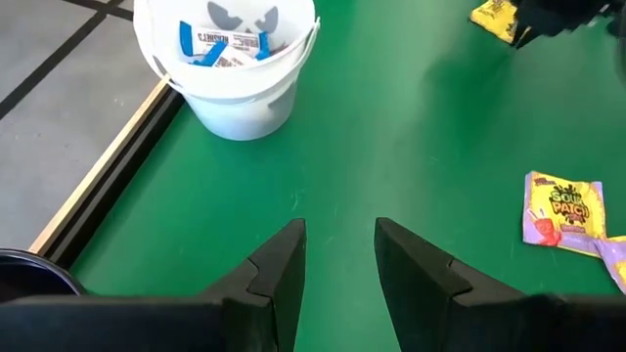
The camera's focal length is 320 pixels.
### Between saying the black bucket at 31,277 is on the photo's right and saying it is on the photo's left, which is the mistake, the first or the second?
the first

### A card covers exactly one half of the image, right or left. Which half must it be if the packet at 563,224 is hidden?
right

